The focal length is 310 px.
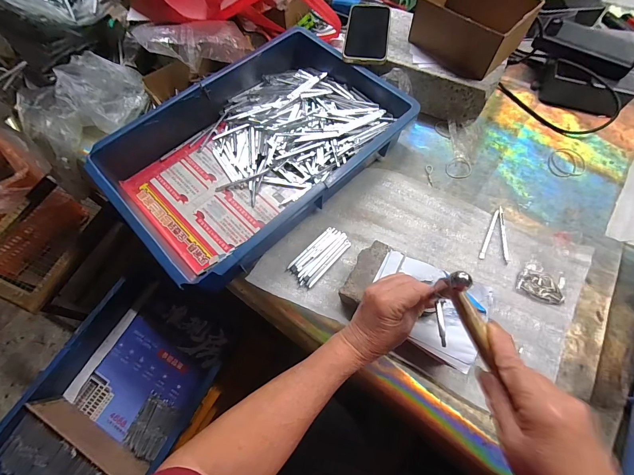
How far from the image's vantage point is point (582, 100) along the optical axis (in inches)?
20.94

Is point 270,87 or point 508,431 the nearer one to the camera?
point 508,431

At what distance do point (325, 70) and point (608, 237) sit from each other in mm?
512

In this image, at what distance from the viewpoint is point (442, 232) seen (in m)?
0.459

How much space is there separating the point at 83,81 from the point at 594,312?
845 mm

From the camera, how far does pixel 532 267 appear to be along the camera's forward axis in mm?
423

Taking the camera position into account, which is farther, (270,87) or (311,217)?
(270,87)

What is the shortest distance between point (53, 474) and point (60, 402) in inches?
4.32

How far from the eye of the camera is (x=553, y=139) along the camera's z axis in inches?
20.51

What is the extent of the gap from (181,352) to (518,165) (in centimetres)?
72.4

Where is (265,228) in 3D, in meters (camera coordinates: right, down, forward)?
(-0.065, -0.012, 0.389)

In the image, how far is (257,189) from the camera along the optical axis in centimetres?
48.9

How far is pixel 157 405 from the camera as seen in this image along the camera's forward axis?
1.943 feet

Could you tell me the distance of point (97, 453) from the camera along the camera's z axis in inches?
20.57

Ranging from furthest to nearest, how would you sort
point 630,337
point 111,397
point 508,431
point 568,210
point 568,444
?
point 111,397 > point 568,210 > point 630,337 > point 508,431 > point 568,444

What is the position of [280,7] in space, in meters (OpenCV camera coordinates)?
(-0.072, -0.455, 0.608)

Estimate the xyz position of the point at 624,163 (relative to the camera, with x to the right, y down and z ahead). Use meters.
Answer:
(0.495, -0.120, 0.496)

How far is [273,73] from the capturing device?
561mm

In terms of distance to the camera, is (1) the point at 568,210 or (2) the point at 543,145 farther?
(2) the point at 543,145

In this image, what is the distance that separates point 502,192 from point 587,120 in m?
0.228

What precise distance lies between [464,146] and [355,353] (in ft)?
1.284

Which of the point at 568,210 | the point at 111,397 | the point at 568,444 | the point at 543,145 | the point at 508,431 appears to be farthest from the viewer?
the point at 111,397

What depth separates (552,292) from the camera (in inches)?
16.21
